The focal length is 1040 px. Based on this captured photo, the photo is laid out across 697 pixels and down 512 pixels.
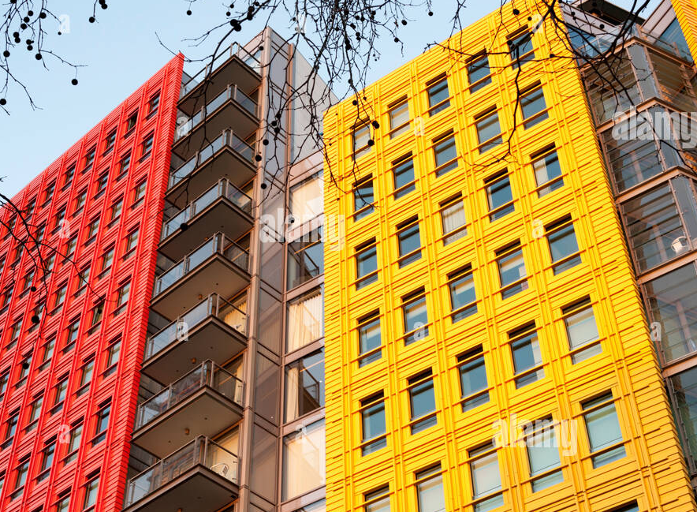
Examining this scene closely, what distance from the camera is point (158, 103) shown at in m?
43.7

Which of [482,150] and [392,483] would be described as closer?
[392,483]

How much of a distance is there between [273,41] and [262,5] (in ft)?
116

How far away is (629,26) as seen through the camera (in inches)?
277

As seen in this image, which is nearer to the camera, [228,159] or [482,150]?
[482,150]

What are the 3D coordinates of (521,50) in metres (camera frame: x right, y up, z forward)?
(5.02, 5.98, 30.62)

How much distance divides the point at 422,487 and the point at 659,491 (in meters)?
5.80

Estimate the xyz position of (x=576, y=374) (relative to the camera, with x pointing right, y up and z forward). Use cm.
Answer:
(483, -251, 2231)

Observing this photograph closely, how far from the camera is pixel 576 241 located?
24990 millimetres

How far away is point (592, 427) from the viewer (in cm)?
2138

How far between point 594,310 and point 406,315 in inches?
227

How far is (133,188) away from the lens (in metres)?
40.4

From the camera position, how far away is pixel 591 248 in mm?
24325

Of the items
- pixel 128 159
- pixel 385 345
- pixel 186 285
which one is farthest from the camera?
pixel 128 159

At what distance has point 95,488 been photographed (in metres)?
29.8

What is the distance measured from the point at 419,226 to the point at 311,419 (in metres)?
6.10

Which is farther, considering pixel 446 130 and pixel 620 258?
pixel 446 130

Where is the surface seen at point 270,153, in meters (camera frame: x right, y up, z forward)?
(-2.99, 3.91, 39.70)

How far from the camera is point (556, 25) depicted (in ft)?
23.9

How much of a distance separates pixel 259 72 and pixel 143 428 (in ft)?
54.8

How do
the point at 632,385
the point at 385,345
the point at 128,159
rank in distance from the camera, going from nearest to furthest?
the point at 632,385
the point at 385,345
the point at 128,159

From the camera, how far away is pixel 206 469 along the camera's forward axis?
26108mm

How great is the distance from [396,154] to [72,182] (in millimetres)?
19743
